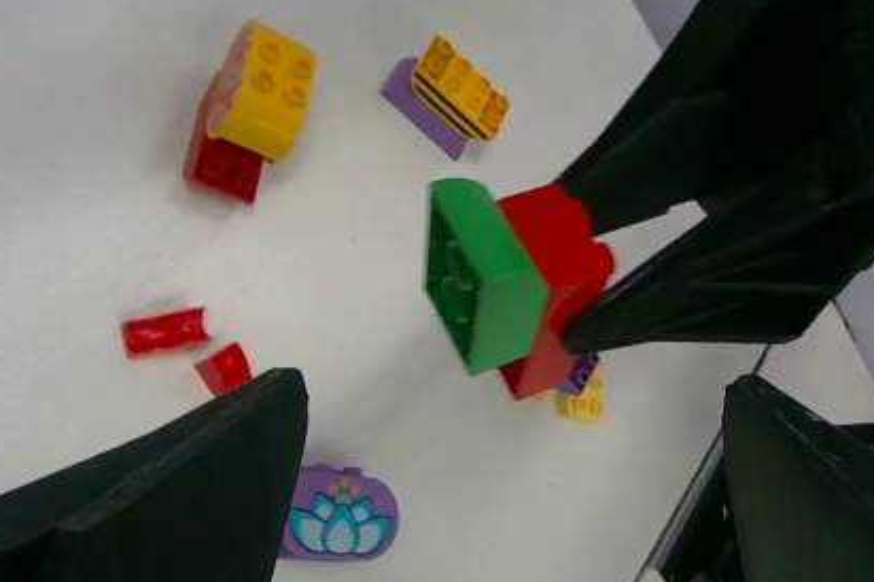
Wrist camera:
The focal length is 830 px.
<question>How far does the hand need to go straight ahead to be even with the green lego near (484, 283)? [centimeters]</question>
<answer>Around 4.0 cm</answer>
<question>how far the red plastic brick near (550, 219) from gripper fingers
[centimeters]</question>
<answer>Around 7.8 cm</answer>
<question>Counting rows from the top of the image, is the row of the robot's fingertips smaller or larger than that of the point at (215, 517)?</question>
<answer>Smaller</answer>
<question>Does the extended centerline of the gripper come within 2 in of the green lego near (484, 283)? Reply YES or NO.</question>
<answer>YES</answer>
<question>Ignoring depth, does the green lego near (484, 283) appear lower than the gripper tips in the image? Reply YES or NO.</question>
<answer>NO</answer>
